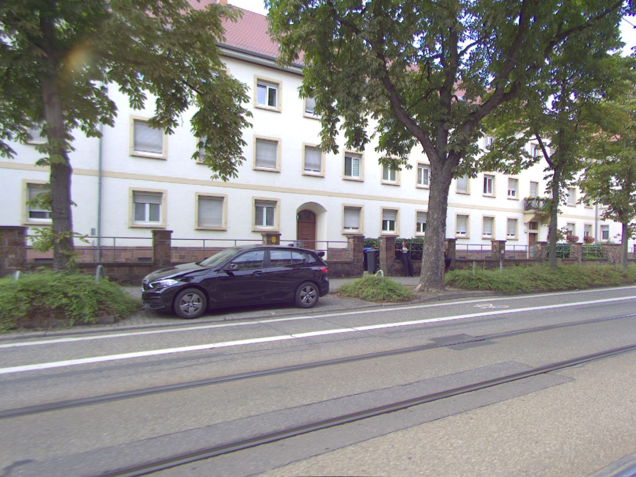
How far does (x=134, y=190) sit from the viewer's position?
17663 millimetres

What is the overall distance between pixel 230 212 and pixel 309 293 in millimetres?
11046

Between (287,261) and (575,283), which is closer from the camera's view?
(287,261)

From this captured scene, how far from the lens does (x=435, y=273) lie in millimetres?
11957

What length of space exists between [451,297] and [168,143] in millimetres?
13991

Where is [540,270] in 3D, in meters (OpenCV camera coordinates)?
(8.17, 1.12, 13.97)

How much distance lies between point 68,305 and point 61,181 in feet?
7.69

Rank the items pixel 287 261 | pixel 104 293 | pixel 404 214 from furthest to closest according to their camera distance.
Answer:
pixel 404 214
pixel 287 261
pixel 104 293

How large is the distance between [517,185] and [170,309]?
28770 millimetres

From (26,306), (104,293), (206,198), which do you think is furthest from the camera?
(206,198)

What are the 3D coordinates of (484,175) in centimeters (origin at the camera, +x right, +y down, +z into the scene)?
(1260, -459, 2903)

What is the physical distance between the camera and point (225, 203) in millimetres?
19343

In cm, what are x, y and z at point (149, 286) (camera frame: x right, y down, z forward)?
(-340, 92, 810)

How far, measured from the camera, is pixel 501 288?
12291 mm

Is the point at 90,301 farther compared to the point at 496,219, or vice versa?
the point at 496,219

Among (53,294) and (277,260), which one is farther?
(277,260)

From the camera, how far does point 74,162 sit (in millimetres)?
16498

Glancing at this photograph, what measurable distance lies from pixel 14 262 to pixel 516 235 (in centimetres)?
3022

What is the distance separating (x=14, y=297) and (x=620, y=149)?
21.5 meters

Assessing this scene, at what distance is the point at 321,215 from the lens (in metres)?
22.0

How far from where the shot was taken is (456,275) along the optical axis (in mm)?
12839

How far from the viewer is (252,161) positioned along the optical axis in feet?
65.4

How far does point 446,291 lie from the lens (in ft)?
36.5
